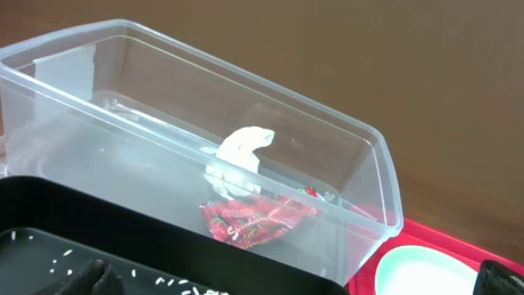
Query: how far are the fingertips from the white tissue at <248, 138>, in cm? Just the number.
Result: 29.1
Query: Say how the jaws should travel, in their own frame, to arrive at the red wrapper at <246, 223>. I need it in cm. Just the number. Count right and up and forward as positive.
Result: [-3.9, -9.9, 15.3]
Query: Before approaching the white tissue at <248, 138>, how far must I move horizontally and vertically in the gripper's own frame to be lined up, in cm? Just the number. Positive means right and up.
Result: [-5.2, -8.4]
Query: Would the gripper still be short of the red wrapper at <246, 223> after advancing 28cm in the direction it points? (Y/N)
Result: N
